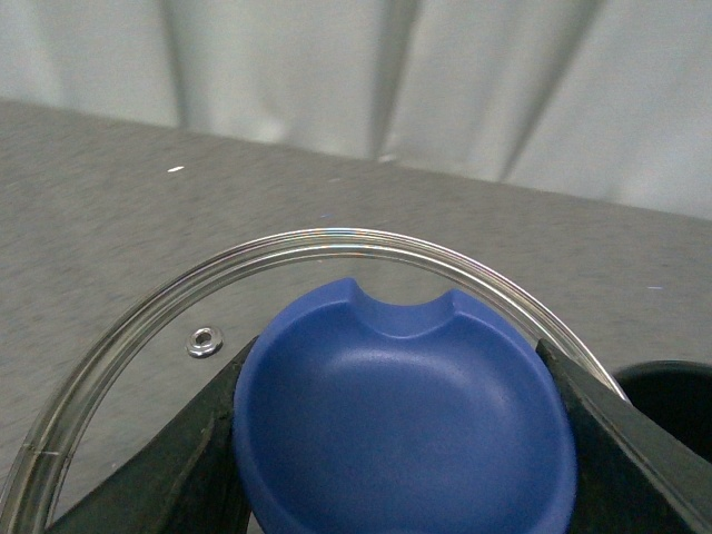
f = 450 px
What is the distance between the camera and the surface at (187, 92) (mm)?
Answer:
Around 411 millimetres.
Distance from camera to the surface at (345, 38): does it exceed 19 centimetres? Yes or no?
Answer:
yes
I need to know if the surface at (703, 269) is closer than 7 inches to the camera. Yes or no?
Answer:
no
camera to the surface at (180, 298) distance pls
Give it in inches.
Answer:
5.3 inches from the camera.
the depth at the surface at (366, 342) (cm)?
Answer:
Somewhere near 8.7 centimetres.
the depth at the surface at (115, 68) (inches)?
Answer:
That's 15.4 inches.
